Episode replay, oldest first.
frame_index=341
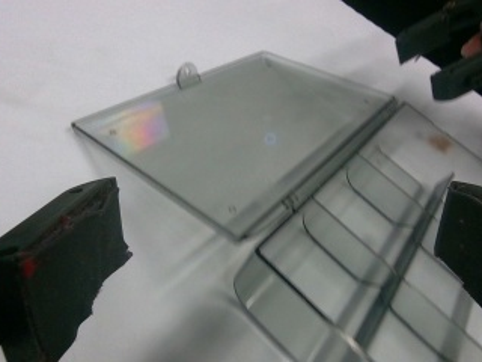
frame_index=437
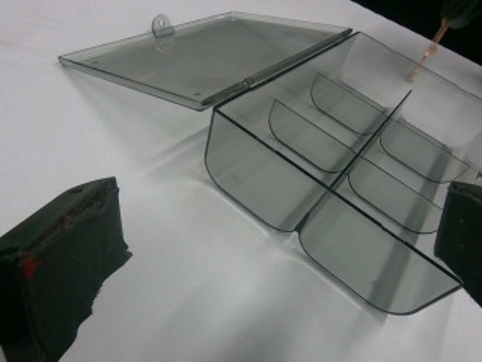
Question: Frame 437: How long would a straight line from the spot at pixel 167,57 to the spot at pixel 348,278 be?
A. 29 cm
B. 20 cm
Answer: B.

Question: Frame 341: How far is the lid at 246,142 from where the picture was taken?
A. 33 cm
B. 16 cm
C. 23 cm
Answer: C.

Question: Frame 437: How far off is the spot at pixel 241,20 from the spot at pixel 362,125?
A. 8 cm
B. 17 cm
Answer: B.

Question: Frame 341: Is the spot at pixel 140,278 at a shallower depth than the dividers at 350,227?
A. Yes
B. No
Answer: A.

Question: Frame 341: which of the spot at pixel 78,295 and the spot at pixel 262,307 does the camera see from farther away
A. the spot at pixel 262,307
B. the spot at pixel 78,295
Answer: A.

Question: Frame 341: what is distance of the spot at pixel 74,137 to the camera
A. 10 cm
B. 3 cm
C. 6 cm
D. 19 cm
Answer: D.

